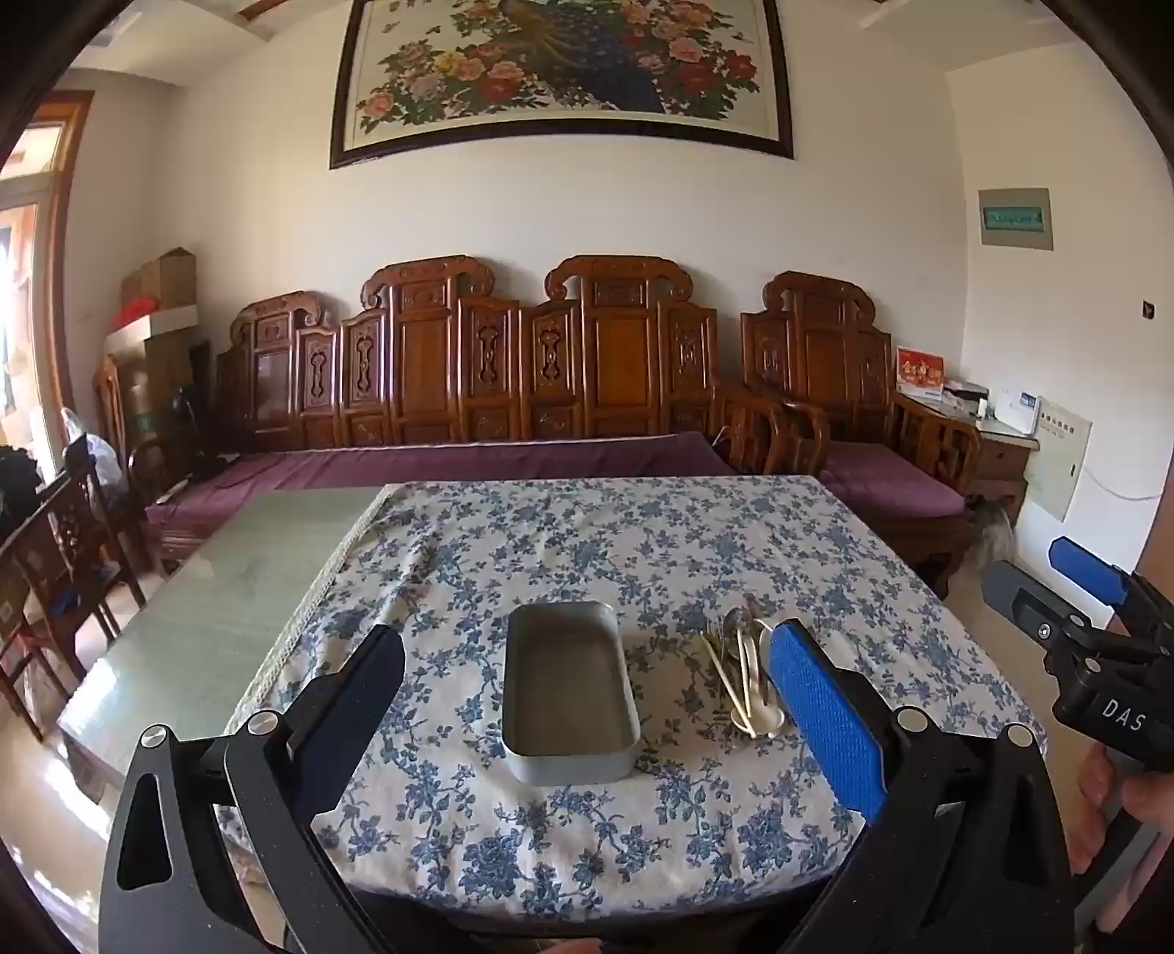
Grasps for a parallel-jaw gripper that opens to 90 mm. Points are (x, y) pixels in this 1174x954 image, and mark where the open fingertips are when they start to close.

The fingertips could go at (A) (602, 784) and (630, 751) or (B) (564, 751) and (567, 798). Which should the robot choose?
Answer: B

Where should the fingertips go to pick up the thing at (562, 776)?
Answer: [[574, 796], [598, 750]]

